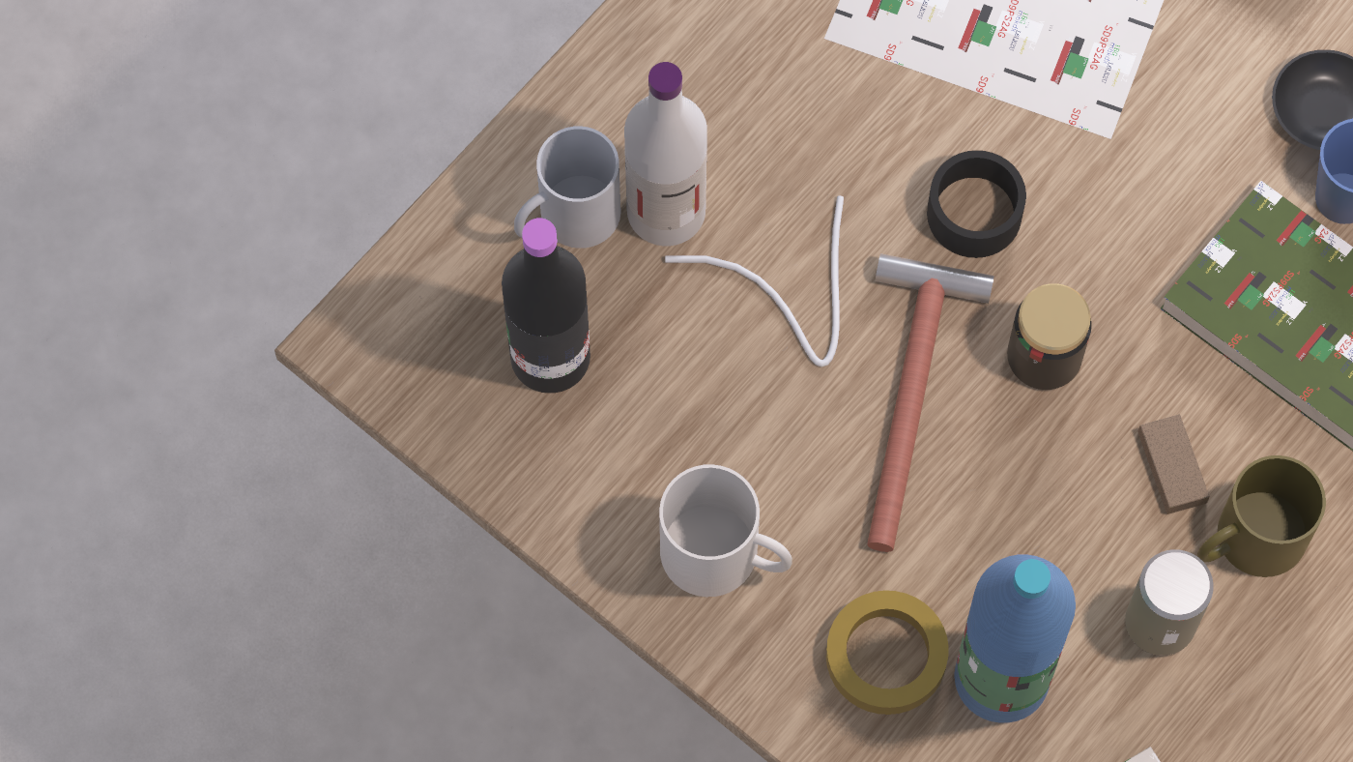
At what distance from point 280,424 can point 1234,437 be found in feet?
4.515

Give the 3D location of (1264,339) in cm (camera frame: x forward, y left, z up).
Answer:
(348.0, -55.4, 3.9)

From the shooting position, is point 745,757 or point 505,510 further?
point 745,757

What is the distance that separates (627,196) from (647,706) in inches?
38.37

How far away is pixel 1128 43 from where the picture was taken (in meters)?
3.620

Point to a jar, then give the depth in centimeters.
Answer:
(1050, 337), 340.0 centimeters

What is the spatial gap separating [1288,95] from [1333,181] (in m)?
0.162

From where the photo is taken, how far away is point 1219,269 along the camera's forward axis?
11.498 feet

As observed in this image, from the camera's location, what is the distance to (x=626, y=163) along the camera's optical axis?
3429 millimetres

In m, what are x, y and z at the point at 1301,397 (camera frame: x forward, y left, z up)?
(3.460, -0.585, -0.016)

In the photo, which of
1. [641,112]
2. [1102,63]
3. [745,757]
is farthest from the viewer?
[745,757]

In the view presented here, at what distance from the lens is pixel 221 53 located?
4.595m

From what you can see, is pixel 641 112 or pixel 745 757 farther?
pixel 745 757

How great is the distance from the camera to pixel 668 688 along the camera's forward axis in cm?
431.2

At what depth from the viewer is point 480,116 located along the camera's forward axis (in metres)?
4.565

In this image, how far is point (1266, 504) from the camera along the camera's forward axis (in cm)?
345.2

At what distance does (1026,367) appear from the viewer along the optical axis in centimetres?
345.4

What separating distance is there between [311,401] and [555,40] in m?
0.558
